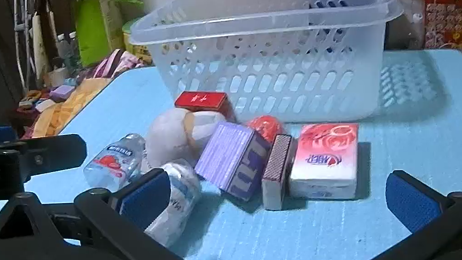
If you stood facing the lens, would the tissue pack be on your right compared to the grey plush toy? No.
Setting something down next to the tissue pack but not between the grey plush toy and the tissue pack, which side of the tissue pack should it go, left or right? Right.
